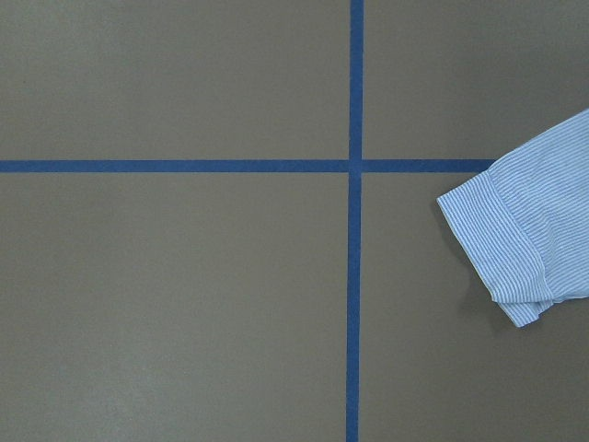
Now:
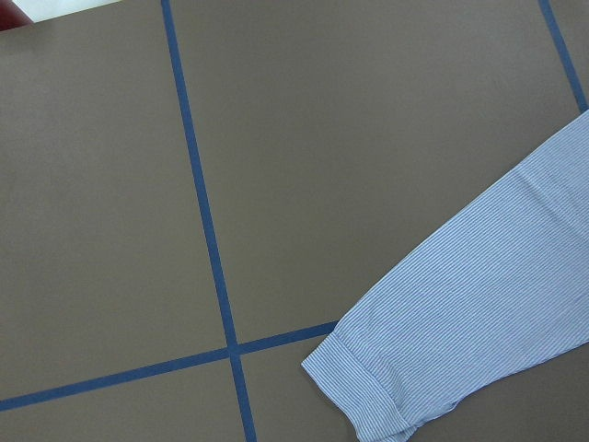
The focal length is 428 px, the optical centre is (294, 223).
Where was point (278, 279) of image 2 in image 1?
[432, 90]
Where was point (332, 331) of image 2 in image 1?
[486, 169]
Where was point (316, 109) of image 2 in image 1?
out of view
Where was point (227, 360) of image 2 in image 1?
[346, 174]
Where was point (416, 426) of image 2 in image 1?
[553, 302]
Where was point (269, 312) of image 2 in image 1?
[411, 129]
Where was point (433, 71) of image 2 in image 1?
out of view
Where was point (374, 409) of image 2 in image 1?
[514, 270]
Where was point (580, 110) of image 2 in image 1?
out of view
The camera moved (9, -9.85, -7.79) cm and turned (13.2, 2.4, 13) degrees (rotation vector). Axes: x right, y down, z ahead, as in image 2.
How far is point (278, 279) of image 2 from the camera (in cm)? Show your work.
Same point in image 1: (432, 90)
Lens distortion: small
Without the rotation = (432, 90) rotated by (-13.2, -2.4, -13) degrees = (386, 169)
Parallax in y = 169 - 279 = -110 px
Pixels from centre = 169 - 223 = -54 px
Depth = (focal length × move down - pixels from centre × move ahead) / parallax = (428 × (-9.85) - (-54) × (-7.79)) / (-110) = (-4215.8 - 420.66) / (-110) = -4636.46 / (-110) = 42.1 cm
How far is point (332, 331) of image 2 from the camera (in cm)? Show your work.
Same point in image 1: (486, 169)
Lens distortion: small
Without the rotation = (486, 169) rotated by (-13.2, -2.4, -13) degrees = (457, 229)
Parallax in x = 457 - 332 = 125 px
Pixels from centre = 457 - 294 = 163 px
Depth = (focal length × move right - pixels from centre × move ahead) / parallax = (428 × 9 - 163 × (-7.79)) / 125 = (3852 - (-1269.77)) / 125 = 5121.77 / 125 = 41.0 cm
